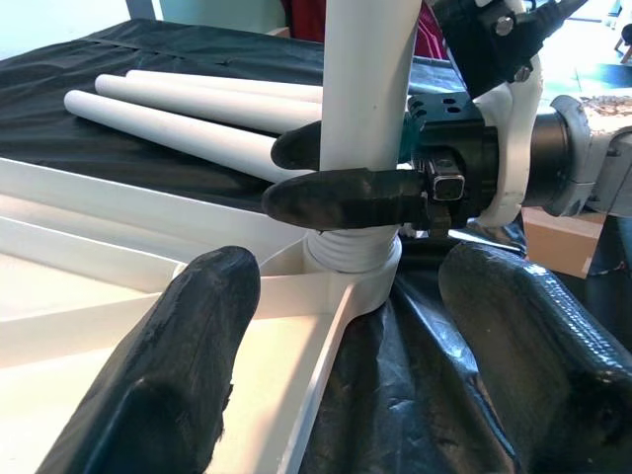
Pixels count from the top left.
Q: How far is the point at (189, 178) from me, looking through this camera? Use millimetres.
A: Approximately 348 mm.
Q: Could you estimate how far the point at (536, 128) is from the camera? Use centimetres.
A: Approximately 18.6 cm.
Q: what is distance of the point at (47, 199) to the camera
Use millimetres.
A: Approximately 299 mm.
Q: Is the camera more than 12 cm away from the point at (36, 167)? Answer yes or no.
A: Yes.
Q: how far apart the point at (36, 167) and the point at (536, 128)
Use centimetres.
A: Approximately 32.9 cm.
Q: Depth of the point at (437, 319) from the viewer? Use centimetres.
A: Approximately 23.6 cm.
